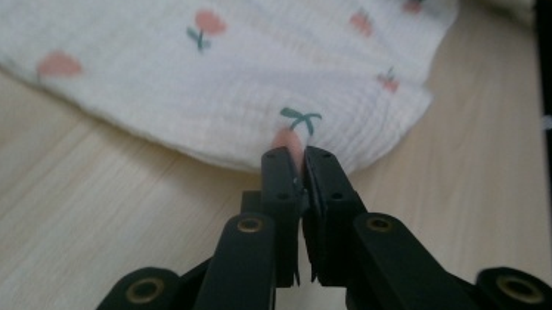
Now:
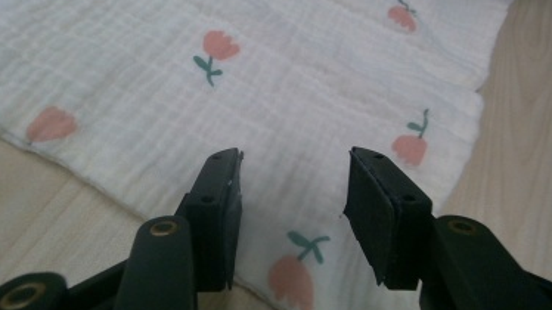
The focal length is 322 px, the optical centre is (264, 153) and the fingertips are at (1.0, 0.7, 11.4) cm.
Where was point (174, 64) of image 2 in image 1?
[170, 31]
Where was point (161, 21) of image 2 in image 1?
out of view
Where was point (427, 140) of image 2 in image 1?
[378, 115]
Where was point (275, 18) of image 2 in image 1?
[257, 8]
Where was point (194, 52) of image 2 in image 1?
[187, 24]
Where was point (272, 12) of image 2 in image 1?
[255, 3]
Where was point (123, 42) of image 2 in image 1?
[125, 7]
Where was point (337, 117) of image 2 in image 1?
[308, 89]
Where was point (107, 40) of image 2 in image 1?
[110, 4]
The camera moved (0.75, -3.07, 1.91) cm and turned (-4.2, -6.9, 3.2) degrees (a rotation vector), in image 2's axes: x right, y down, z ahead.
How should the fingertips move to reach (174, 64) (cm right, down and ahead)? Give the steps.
Same point in image 1: (170, 31)
Lens distortion: small
With the camera's turn undone = (170, 31) rotated by (4.2, 6.9, -3.2) degrees = (201, 12)
Disparity in y = 12 - 64 = -52 px
Pixels from centre = 12 - 153 = -141 px
Depth = (focal length · move down - pixels from centre · move ahead) / disparity = (322 · (-3.07) - (-141) · 1.91) / (-52) = (-988.54 - (-269.31)) / (-52) = -719.23 / (-52) = 13.8 cm
Right of the camera = (x - centre x) · depth / focal length = (174 - 264) · 13.8 / 322 = -3.9 cm
Down from the camera = (y - centre y) · depth / focal length = (64 - 153) · 13.8 / 322 = -3.8 cm
From the fingertips = (right, down, depth) - fingertips = (-3.9, -3.8, 13.8) - (1.0, 0.7, 11.4) = (-4.9, -4.5, 2.4) cm
Is that point where the fingertips would close? no
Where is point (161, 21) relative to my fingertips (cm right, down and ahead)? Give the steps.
Same point in image 1: out of view, so can't triangulate
Depth by eye ≈ 14.5 cm
Right of the camera = (x - centre x) · depth / focal length = (161 - 264) · 14.5 / 322 = -4.6 cm
Down from the camera = (y - centre y) · depth / focal length = (21 - 153) · 14.5 / 322 = -5.9 cm
From the fingertips = (right, down, depth) - fingertips = (-4.6, -5.9, 14.5) - (1.0, 0.7, 11.4) = (-5.6, -6.6, 3.1) cm
Is that point where the fingertips would close? no
